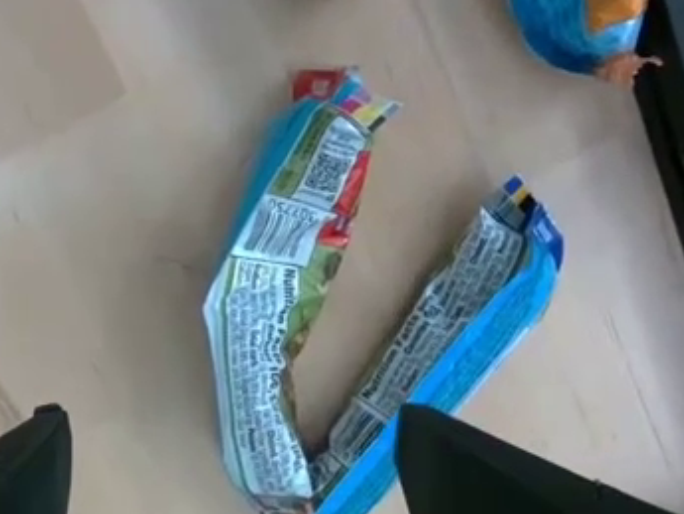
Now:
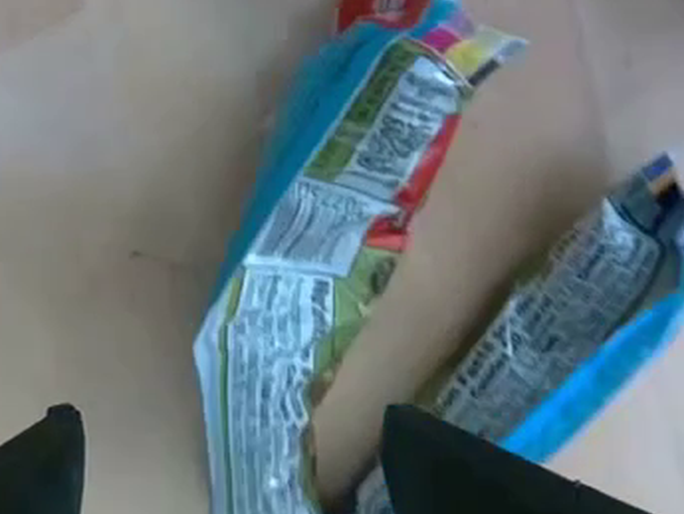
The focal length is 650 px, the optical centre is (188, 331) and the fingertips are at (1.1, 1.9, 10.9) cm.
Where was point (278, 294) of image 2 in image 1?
[259, 277]
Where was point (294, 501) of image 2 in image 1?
[277, 420]
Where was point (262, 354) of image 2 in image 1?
[250, 317]
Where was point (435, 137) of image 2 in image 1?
[354, 165]
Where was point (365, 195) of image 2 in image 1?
[313, 206]
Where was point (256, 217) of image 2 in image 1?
[241, 223]
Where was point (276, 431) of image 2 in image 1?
[262, 369]
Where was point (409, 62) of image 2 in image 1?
[331, 119]
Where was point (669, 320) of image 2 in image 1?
[534, 289]
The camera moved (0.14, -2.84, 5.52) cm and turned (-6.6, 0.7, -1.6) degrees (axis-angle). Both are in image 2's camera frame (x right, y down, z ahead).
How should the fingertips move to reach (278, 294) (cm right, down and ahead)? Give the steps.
Match in image 1: (259, 277)
Lens distortion: small
Corrected for the turn = (259, 277) rotated by (6.6, -0.7, 1.6) degrees = (255, 203)
Parallax in y = 203 − 294 = -91 px
Pixels from centre = 203 − 331 = -128 px
Depth = (focal length × move down − pixels from centre × move ahead) / parallax = (650 × (-2.84) − (-128) × 5.52) / (-91) = (-1846 − (-706.56)) / (-91) = -1139.44 / (-91) = 12.5 cm
Right of the camera = (x − centre x) × depth / focal length = (278 − 188) × 12.5 / 650 = 1.7 cm
Down from the camera = (y − centre y) × depth / focal length = (294 − 331) × 12.5 / 650 = -0.7 cm
From the fingertips = (right, down, depth) − fingertips = (1.7, -0.7, 12.5) − (1.1, 1.9, 10.9) = (0.6, -2.6, 1.6) cm
Is that point where the fingertips would close? no
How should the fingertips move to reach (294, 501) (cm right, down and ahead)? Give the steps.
Match in image 1: (277, 420)
Lens distortion: small
Corrected for the turn = (277, 420) rotated by (6.6, -0.7, 1.6) degrees = (267, 347)
Parallax in y = 347 − 501 = -154 px
Pixels from centre = 347 − 331 = 16 px
Depth = (focal length × move down − pixels from centre × move ahead) / parallax = (650 × (-2.84) − 16 × 5.52) / (-154) = (-1846 − 88.32) / (-154) = -1934.32 / (-154) = 12.6 cm
Right of the camera = (x − centre x) × depth / focal length = (294 − 188) × 12.6 / 650 = 2.1 cm
Down from the camera = (y − centre y) × depth / focal length = (501 − 331) × 12.6 / 650 = 3.3 cm
From the fingertips = (right, down, depth) − fingertips = (2.1, 3.3, 12.6) − (1.1, 1.9, 10.9) = (1.0, 1.4, 1.7) cm
Is that point where the fingertips would close? no
